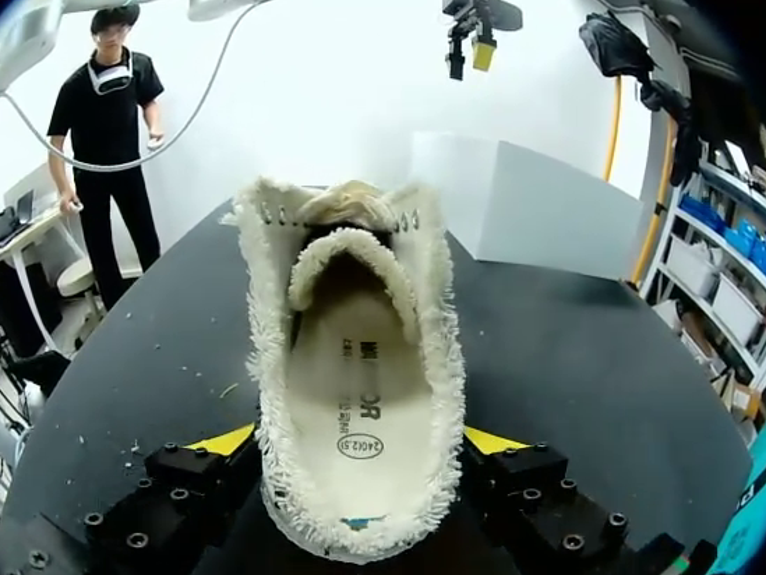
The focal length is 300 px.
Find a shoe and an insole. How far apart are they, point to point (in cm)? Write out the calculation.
Shoe: at (355, 364), depth ≈ 13.4 cm
Insole: at (359, 394), depth ≈ 12.3 cm
Difference across the image ≈ 1.1 cm
Depth difference = 13.4 − 12.3 = 1.1 cm
Distance = √(difference across the image² + depth difference²) = √(1.1² + 1.1²) = 1.6 cm
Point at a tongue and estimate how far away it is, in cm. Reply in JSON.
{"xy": [355, 243], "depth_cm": 11.7}
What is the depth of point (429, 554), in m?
0.089
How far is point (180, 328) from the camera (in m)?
0.186
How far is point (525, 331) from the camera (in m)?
0.209
